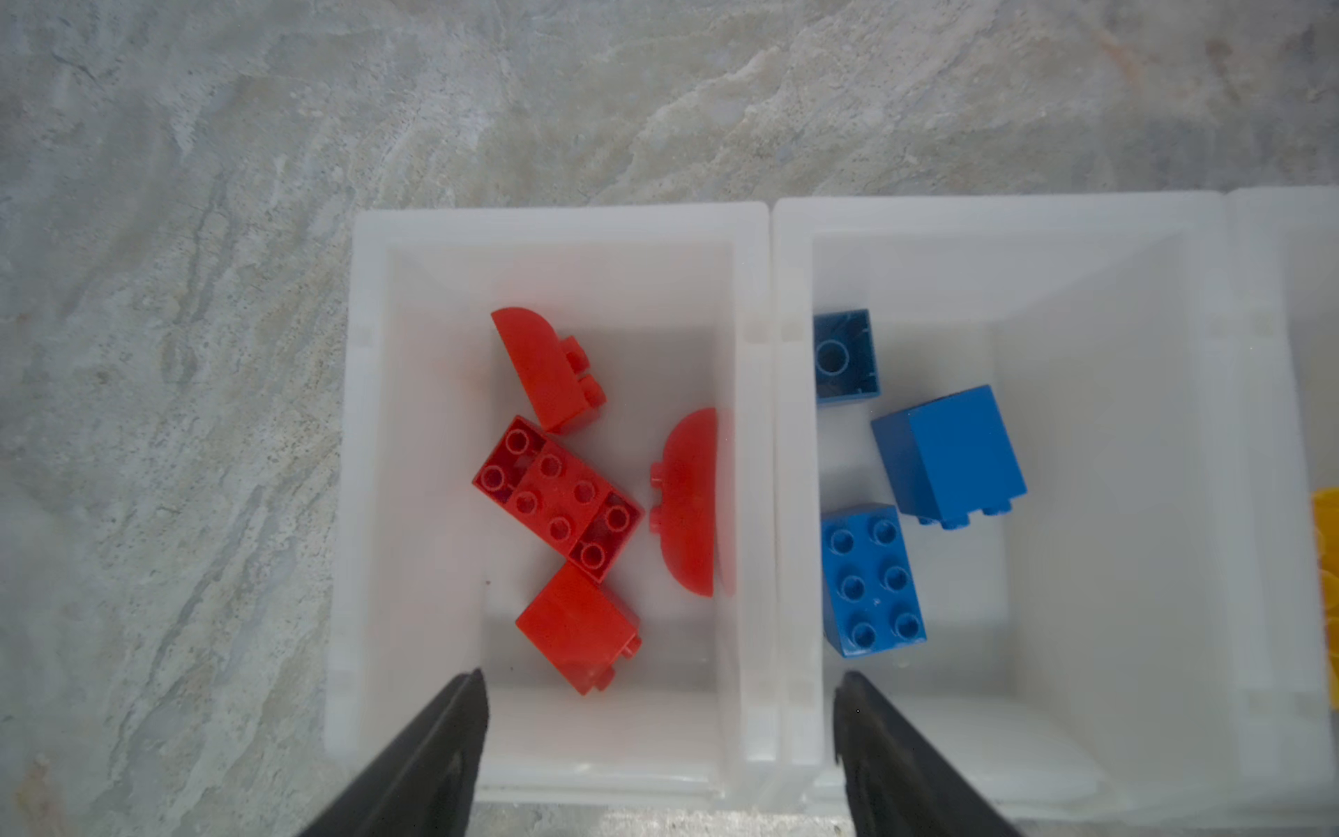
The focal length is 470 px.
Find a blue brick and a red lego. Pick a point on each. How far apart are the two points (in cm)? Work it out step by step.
Blue brick: at (872, 605), depth: about 17.5 cm
Red lego: at (579, 623), depth: about 18.4 cm
Difference in the image plane: about 11.1 cm
Depth difference = 18.4 - 17.5 = 0.9 cm
Straight-line distance = sqrt(difference in the image plane^2 + depth difference^2) = sqrt(11.1^2 + 0.9^2) = 11.1 cm
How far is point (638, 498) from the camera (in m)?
0.203
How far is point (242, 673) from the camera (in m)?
0.207
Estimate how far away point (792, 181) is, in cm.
21.3
